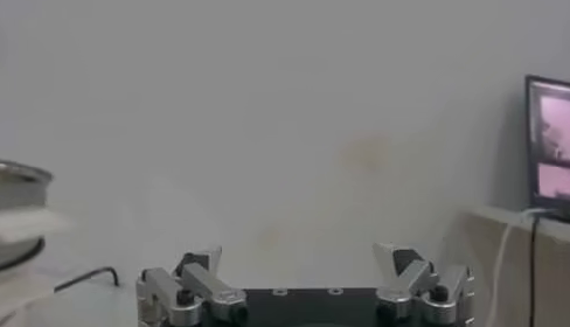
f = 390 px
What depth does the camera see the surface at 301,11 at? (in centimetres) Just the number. 70.5
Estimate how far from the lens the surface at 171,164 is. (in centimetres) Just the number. 68.5
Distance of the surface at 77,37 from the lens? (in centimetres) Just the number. 67.1
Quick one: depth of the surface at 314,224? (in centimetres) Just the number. 70.2
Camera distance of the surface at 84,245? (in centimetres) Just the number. 67.7
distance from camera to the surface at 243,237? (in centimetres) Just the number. 69.5
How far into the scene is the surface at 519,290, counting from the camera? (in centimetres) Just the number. 51.7
